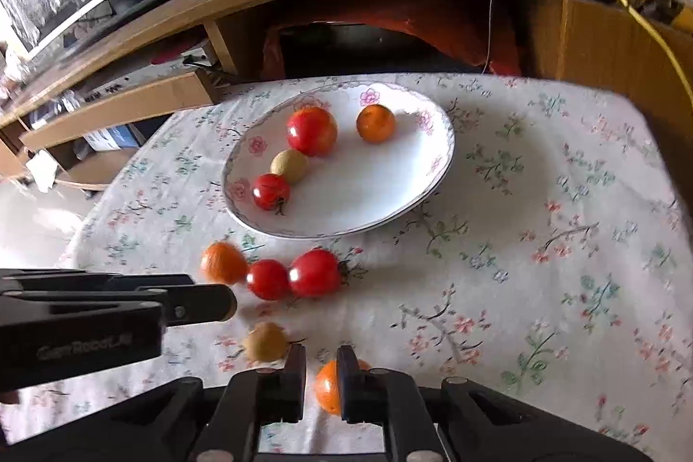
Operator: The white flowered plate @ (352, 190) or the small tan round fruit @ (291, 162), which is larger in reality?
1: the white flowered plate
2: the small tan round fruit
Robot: 1: the white flowered plate
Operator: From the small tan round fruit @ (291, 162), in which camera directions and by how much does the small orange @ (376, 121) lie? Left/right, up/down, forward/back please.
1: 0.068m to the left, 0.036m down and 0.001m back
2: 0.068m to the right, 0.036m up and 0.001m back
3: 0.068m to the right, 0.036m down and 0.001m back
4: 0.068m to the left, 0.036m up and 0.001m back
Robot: 2: 0.068m to the right, 0.036m up and 0.001m back
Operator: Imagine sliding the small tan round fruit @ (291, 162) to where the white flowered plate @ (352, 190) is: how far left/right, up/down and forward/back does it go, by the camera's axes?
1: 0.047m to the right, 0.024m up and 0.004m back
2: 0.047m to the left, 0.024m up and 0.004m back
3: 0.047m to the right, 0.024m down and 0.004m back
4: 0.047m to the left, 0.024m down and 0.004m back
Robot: 3: 0.047m to the right, 0.024m down and 0.004m back
